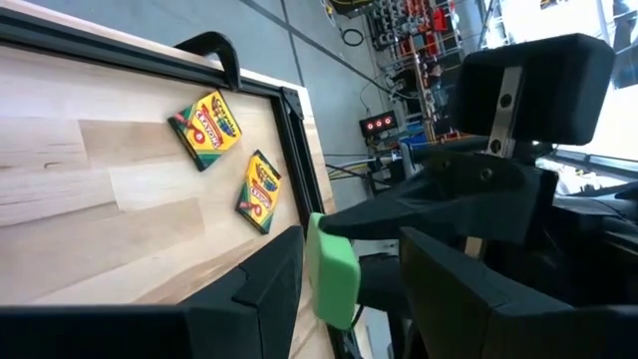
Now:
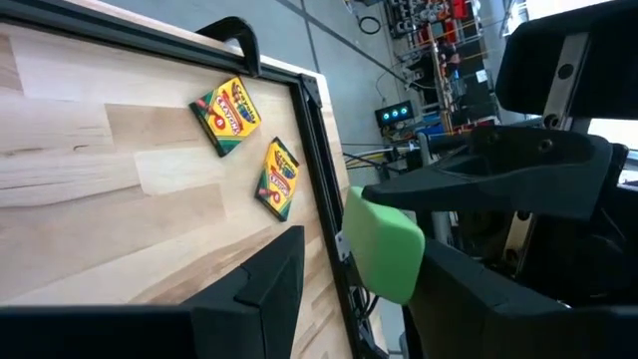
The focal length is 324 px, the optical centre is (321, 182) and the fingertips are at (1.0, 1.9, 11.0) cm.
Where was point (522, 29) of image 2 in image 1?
[469, 60]
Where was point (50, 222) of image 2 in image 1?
[18, 242]
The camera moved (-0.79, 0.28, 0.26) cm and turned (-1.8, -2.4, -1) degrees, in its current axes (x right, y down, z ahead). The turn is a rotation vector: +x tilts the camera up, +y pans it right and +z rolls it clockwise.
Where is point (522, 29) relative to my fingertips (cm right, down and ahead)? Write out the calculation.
Same point in image 1: (469, 60)
Lens distortion: too large to triangulate
Depth ≈ 14.0 cm
Right of the camera = (x − centre x) × depth / focal length = (522 − 321) × 14.0 / 324 = 8.7 cm
Down from the camera = (y − centre y) × depth / focal length = (29 − 182) × 14.0 / 324 = -6.6 cm
From the fingertips = (right, down, depth) − fingertips = (8.7, -6.6, 14.0) − (1.0, 1.9, 11.0) = (7.7, -8.5, 3.0) cm
Between the fingers? no
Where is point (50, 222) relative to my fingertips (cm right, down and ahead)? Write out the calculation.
Same point in image 1: (18, 242)
Lens distortion: small
Corrected for the turn = (18, 242) rotated by (1.8, 2.4, 1) degrees = (43, 225)
Shift in x = 43 − 50 = -7 px, too small to triangulate
Depth ≈ 22.6 cm
Right of the camera ≈ -19.2 cm
Down from the camera ≈ 2.9 cm
From the fingertips = (right, down, depth) − fingertips = (-19.2, 2.9, 22.6) − (1.0, 1.9, 11.0) = (-20.2, 1.0, 11.6) cm
Between the fingers? no
